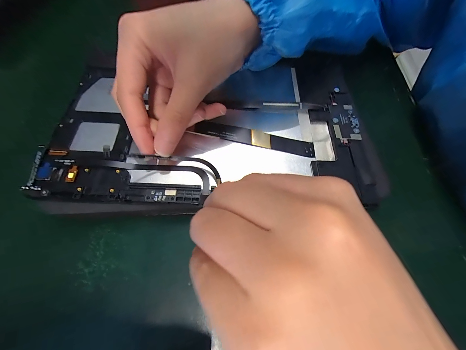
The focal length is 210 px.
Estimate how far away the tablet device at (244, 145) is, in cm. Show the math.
Opposite edges: (22, 186), (388, 181)
True size: about 30.0 cm
Size in the image = sqrt((388 - 22)^2 + (186 - 181)^2) = 366 px
Distance = focal length * true size / size in the image = 210 * 30.0 / 366 = 17.2 cm
